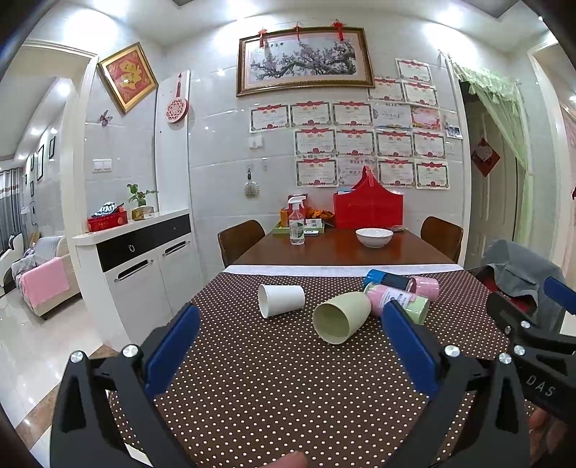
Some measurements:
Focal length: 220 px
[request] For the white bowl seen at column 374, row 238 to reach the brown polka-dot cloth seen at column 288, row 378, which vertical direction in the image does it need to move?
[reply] down
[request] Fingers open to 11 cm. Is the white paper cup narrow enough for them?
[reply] Yes.
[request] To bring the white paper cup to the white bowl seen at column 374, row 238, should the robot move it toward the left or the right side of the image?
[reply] right
